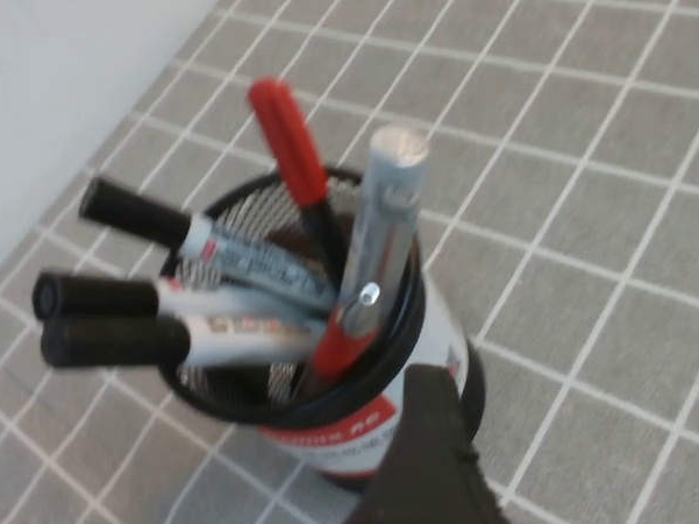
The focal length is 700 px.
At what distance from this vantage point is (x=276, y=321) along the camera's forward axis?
0.750ft

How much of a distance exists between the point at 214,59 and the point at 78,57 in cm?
8.2

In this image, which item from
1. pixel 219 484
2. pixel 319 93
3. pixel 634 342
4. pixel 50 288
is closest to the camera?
pixel 50 288

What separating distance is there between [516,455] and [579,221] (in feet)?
0.34

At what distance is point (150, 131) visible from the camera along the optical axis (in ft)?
1.46

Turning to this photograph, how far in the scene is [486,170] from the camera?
330 mm

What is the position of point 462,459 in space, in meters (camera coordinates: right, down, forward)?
(0.014, 0.025, 0.088)

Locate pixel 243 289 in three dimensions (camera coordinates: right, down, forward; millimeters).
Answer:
(-35, 9, 231)

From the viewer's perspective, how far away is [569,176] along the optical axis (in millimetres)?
311

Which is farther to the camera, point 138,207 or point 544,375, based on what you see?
point 544,375

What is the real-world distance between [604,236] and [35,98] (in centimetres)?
32.9

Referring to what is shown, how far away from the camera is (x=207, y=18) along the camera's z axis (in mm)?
486

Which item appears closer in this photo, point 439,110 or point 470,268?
point 470,268

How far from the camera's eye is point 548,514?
0.24 meters

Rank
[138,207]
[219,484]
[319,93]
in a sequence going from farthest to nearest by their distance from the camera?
[319,93], [219,484], [138,207]

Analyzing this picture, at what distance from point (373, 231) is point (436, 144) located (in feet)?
0.60

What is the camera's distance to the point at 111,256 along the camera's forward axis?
396mm

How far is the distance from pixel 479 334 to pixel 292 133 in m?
0.13

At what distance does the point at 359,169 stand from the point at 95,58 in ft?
0.65

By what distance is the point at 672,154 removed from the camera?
11.71 inches

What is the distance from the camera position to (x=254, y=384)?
23.2cm

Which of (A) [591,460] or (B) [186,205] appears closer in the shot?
(A) [591,460]

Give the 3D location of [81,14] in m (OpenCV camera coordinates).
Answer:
(-0.161, -0.149, 0.427)
